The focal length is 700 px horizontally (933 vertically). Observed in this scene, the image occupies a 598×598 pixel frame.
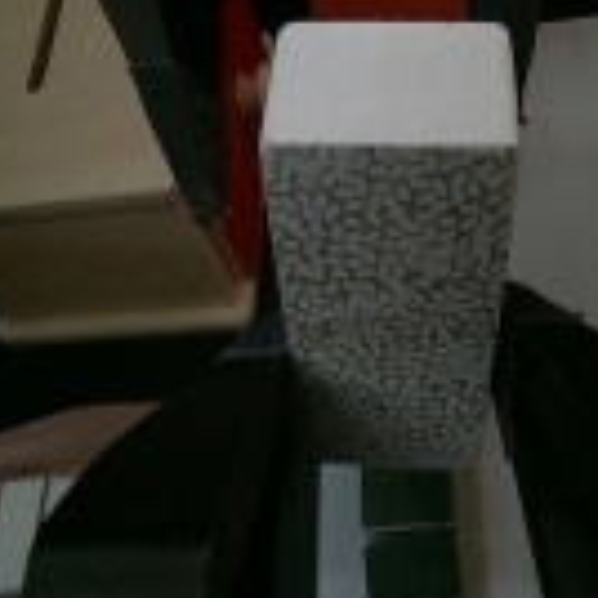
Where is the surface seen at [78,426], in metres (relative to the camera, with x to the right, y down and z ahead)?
(-0.111, 0.047, 0.376)

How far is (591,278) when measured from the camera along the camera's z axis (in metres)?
0.340

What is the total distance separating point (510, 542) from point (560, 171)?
0.492 feet

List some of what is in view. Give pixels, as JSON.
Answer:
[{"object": "salmon sushi", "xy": [390, 149]}]

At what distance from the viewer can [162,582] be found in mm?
74

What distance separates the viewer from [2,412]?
0.401m

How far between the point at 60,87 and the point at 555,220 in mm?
248

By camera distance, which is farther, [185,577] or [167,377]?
[167,377]

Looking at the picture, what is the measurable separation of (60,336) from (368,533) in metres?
0.201

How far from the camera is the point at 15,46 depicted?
34.0cm

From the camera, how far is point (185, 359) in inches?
15.13

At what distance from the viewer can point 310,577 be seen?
1.082 feet

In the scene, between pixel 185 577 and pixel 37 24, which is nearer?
pixel 185 577

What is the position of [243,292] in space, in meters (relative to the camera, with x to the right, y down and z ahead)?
(-0.029, -0.003, 0.380)

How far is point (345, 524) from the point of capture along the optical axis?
13.08 inches

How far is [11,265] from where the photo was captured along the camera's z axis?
0.355 meters

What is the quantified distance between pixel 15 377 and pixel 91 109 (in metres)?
0.147

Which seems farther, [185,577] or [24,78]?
[24,78]
